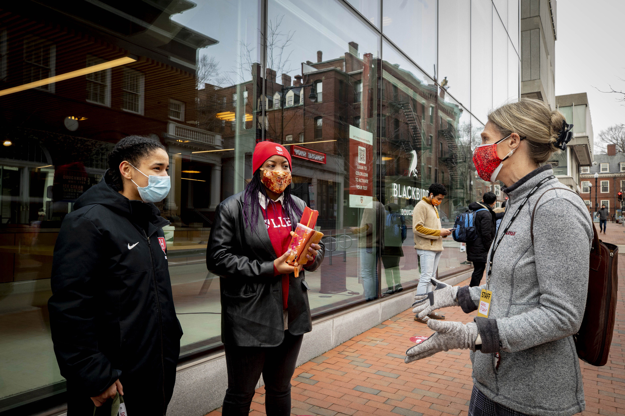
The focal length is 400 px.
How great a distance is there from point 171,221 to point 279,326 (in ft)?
8.65

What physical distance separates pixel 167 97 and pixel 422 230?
5899 millimetres

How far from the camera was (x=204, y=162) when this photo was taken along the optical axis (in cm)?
473

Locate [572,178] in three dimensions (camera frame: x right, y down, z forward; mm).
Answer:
(21825, -2501, 33375)

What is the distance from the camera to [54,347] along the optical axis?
1.61 meters

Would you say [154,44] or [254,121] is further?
[154,44]

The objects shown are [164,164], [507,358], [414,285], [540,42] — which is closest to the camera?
[507,358]

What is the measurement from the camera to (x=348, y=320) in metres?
5.29

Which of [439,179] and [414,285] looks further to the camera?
[439,179]

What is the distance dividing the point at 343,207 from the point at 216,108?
7.82 ft

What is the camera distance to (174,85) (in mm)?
7969

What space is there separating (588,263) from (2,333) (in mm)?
4257

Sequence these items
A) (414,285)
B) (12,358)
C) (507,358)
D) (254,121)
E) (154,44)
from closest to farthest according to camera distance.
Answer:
(507,358) → (12,358) → (254,121) → (154,44) → (414,285)

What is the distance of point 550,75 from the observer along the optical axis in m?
26.5

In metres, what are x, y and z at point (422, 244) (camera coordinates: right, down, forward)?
(1.88, 0.63, 6.78)

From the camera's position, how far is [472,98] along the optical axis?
11.6 m

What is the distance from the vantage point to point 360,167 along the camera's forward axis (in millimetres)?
6273

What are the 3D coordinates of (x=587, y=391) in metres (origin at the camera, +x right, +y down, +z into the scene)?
(2.63, 1.76, 3.79)

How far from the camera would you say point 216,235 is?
236 centimetres

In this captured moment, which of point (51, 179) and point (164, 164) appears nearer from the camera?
point (164, 164)

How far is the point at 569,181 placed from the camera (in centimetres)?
3422

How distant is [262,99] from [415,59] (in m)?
4.83

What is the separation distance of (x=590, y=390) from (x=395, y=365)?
1.86 meters
